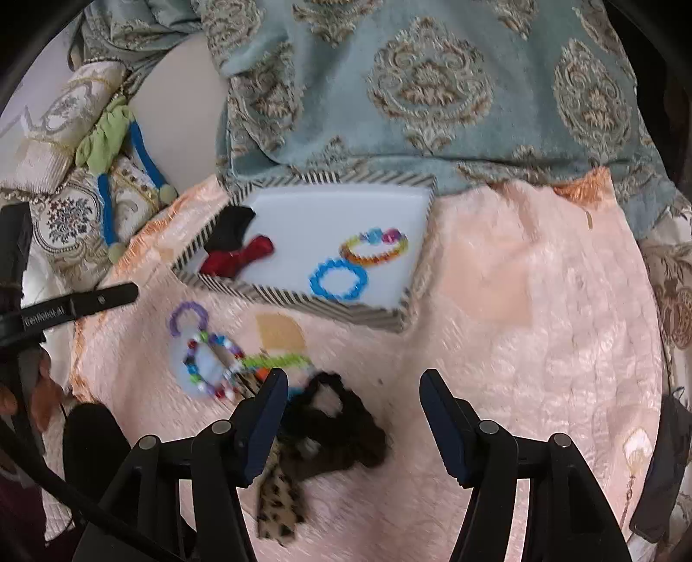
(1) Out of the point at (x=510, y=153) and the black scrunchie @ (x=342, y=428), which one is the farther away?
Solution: The point at (x=510, y=153)
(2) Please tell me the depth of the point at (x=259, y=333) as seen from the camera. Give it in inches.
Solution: 10.5 in
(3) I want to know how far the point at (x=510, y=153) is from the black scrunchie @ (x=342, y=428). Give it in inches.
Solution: 17.3 in
